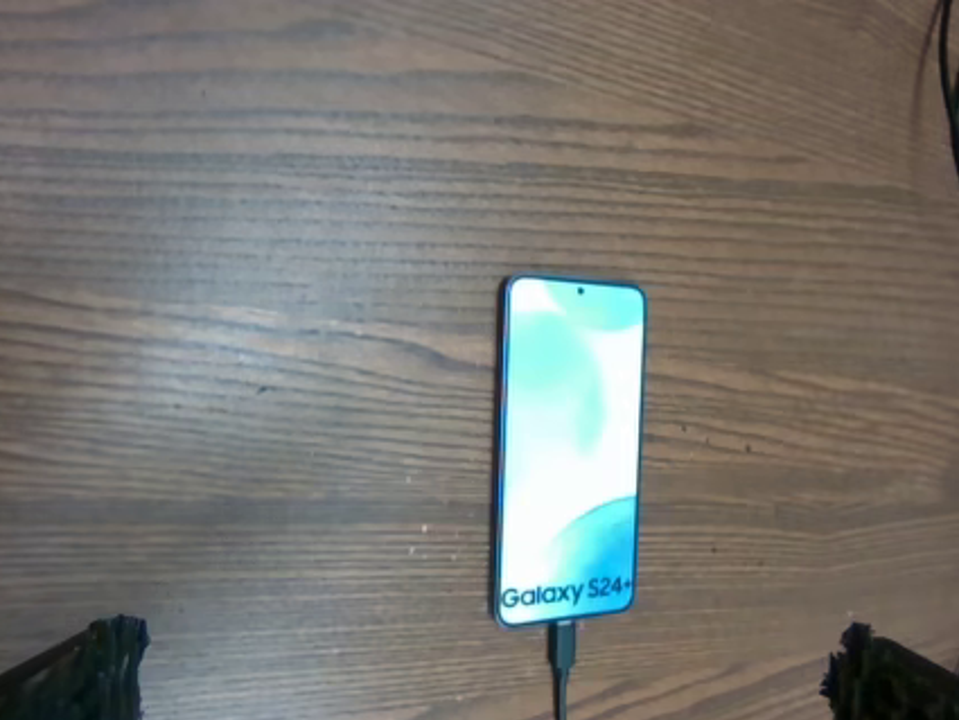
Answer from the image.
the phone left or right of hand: right
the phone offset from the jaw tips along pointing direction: 23 cm
